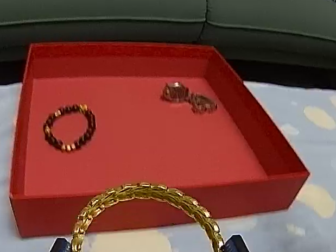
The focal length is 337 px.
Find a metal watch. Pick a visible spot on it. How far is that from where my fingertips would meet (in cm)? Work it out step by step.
Where the fingertips would meet: pixel (150, 250), depth ≈ 13.1 cm
Metal watch: pixel (182, 95), depth ≈ 40.0 cm
Ahead = object depth − fingertip depth = 40.0 − 13.1 = 26.9 cm
Right of the fingertips ≈ 3.9 cm
Down from the fingertips ≈ -11.6 cm
Distance = √(ahead² + right² + down²) = √(26.9² + 3.9² + (-11.6)²) = 29.6 cm
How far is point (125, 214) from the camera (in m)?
0.245
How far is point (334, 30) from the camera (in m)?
0.996
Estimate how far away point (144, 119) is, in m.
0.371
